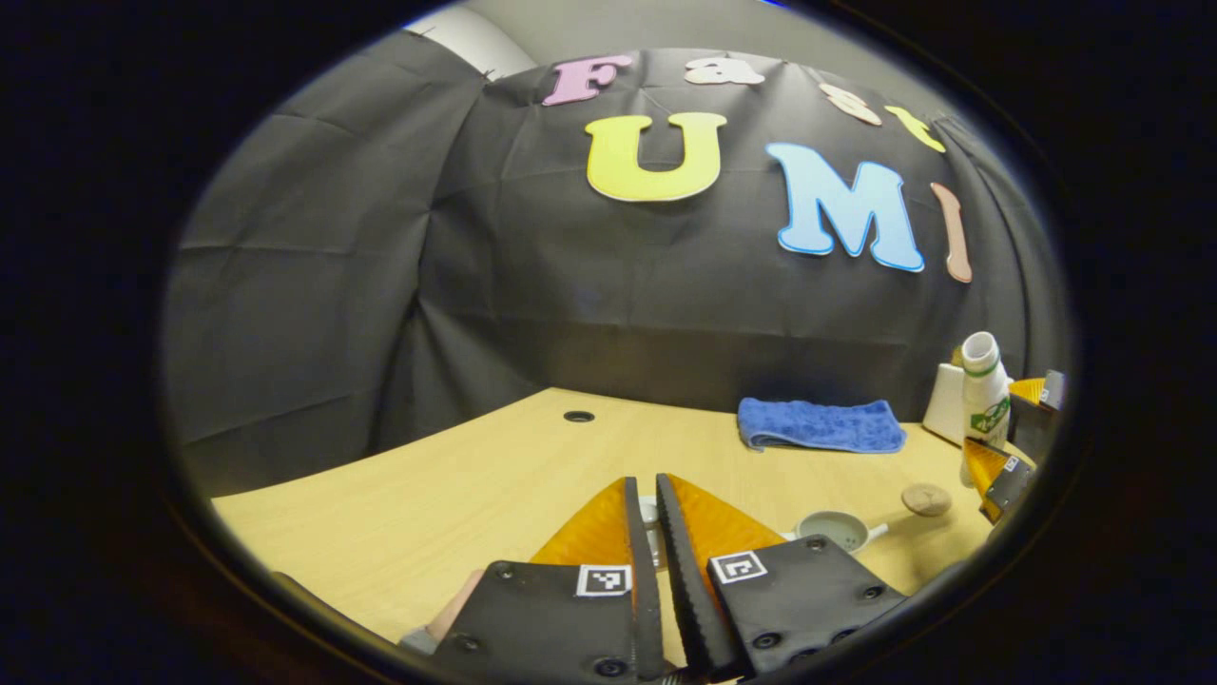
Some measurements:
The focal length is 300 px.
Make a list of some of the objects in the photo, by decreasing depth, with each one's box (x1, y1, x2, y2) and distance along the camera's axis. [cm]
colorful foam letter: [586, 112, 726, 202]; 60.2 cm
blue towel: [737, 398, 907, 453]; 43.6 cm

